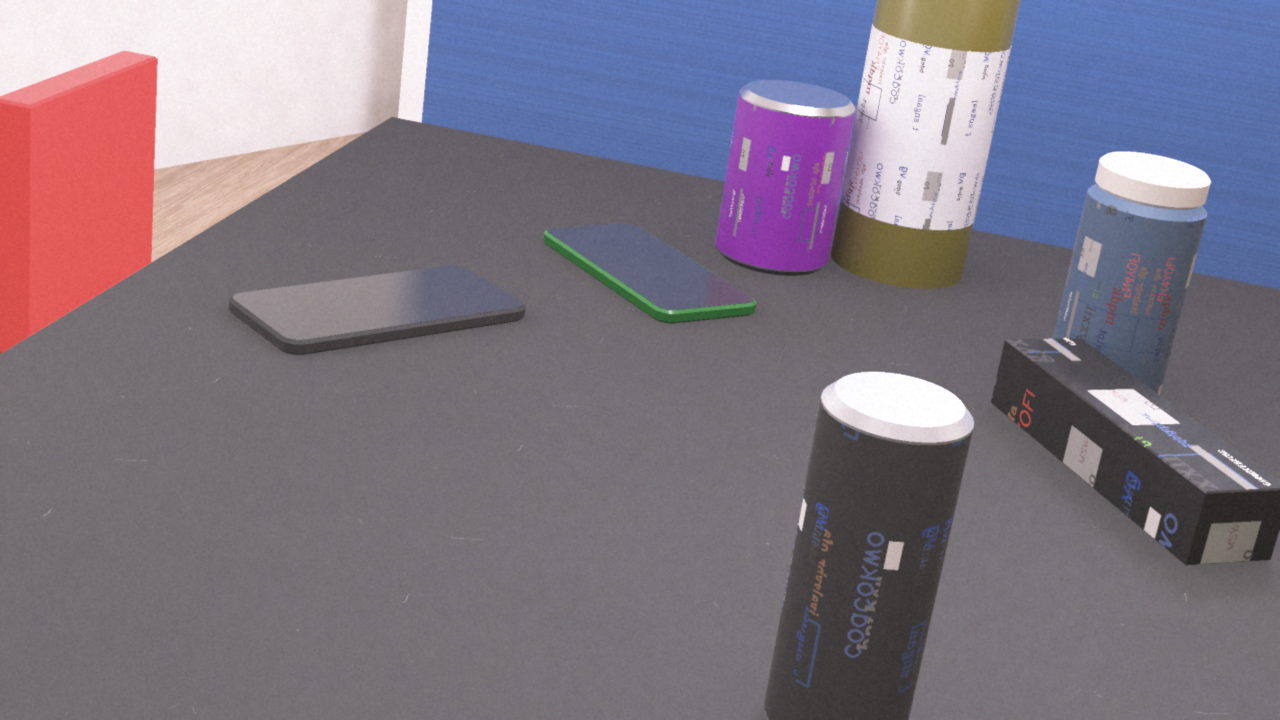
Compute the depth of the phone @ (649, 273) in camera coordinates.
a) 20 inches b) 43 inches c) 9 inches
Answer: b
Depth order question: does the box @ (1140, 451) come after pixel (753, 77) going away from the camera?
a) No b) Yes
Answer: a
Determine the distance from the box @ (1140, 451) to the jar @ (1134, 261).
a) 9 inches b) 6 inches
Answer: b
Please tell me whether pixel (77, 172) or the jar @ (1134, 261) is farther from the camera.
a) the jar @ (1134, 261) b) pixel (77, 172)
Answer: b
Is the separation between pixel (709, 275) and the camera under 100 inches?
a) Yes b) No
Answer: a
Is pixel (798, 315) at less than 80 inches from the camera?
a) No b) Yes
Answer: b
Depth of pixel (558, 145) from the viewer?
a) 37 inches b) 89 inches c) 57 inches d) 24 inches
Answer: c
